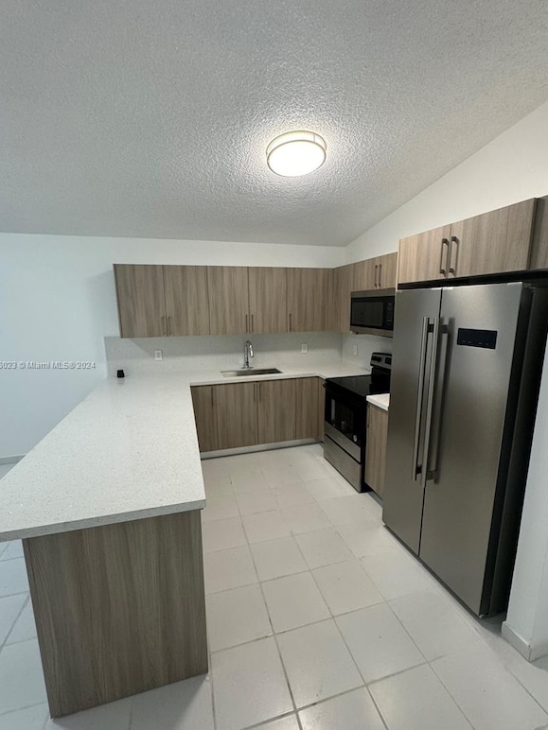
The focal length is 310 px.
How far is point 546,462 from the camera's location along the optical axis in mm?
1328

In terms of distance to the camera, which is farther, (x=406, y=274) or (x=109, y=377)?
(x=109, y=377)

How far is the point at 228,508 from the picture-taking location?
2.54m

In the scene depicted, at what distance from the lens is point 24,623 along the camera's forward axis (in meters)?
1.63

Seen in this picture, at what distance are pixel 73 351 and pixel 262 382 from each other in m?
2.01

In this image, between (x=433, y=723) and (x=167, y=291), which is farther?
(x=167, y=291)

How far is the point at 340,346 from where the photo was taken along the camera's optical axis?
164 inches

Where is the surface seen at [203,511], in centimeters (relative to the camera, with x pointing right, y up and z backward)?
(-57, -119, -255)

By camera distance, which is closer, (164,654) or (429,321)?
(164,654)

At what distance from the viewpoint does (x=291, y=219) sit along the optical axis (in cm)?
310

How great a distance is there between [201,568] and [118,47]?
87.5 inches

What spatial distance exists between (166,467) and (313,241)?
3.16 metres

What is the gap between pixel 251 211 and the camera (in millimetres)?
2873

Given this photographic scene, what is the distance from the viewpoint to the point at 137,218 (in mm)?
2857

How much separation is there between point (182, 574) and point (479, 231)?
2299 millimetres

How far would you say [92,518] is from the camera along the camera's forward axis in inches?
41.7

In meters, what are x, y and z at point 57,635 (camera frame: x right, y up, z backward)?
(-0.82, -1.03, -1.19)

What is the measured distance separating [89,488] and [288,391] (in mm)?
2401

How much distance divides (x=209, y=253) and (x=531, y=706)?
12.6ft

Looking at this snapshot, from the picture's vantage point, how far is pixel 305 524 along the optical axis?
2332mm

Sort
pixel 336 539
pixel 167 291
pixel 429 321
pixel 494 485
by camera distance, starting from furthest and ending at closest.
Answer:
pixel 167 291, pixel 336 539, pixel 429 321, pixel 494 485

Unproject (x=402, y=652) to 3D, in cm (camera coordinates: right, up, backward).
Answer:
(60, -134, -145)

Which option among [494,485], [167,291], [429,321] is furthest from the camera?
[167,291]
